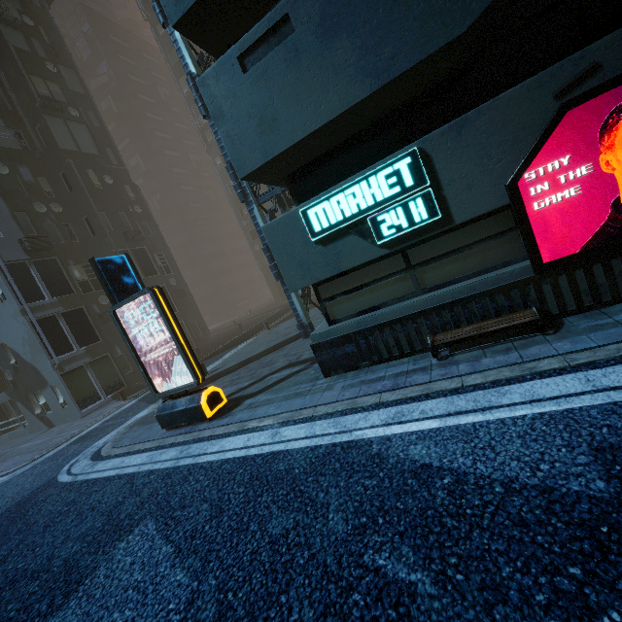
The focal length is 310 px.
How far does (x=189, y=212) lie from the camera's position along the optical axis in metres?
51.0

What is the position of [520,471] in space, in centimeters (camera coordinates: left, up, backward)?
(-185, -142, -275)

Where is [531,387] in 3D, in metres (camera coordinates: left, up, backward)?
(-2.68, -0.93, -3.78)

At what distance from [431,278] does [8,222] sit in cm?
2069

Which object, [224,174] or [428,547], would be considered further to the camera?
[224,174]

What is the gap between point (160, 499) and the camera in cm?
493

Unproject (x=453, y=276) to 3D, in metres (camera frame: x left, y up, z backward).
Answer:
(-2.61, 0.63, -5.71)

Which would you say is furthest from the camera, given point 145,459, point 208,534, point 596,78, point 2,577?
point 145,459

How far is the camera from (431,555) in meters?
2.39

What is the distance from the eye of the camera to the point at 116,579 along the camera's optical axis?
3.60 meters

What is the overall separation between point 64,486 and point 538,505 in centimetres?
945

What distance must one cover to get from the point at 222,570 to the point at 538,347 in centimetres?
481

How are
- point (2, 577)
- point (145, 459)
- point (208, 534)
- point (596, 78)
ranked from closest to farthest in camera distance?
point (208, 534) → point (596, 78) → point (2, 577) → point (145, 459)

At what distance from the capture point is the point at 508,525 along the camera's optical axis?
7.77 ft

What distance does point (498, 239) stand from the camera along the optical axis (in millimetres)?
5297

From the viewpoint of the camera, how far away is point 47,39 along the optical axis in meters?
22.7

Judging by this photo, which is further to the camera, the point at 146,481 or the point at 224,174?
the point at 224,174

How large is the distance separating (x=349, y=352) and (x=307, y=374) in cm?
157

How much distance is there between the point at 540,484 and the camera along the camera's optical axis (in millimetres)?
2568

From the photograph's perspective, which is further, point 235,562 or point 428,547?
point 235,562

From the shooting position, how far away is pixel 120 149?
1928 inches

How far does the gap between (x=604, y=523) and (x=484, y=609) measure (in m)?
1.03

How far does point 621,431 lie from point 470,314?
286 centimetres
